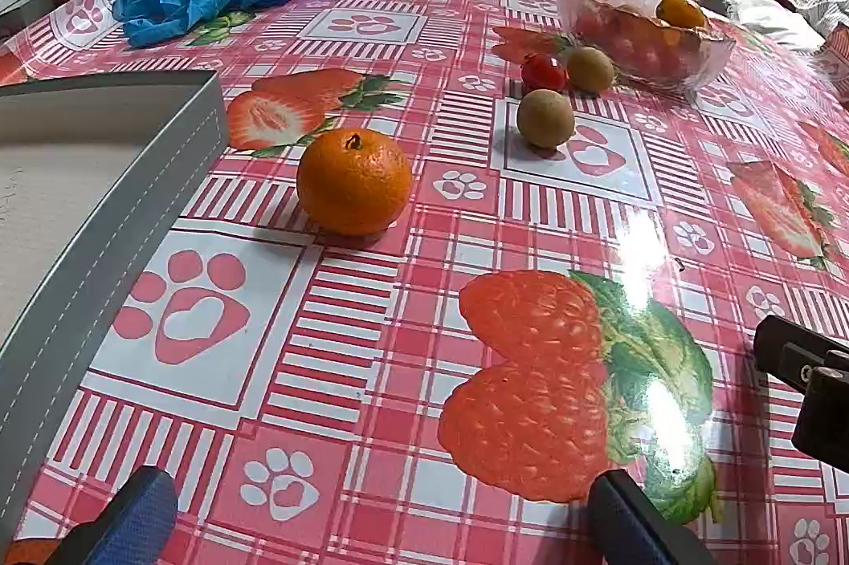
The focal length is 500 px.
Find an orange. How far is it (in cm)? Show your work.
Pixel: (352, 174)
Opposite edges: (296, 182), (411, 182)
Size in the image = 411 − 296 = 115 px
True size ≈ 3.6 cm
Depth = focal length × true size / size in the image = 500 × 3.6 / 115 = 15.7 cm
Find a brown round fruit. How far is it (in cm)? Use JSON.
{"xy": [544, 116], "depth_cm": 18.4}
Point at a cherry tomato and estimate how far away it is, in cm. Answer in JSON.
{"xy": [544, 73], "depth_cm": 21.7}
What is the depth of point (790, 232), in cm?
17.6
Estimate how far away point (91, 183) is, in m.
0.178
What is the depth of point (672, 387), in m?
0.130
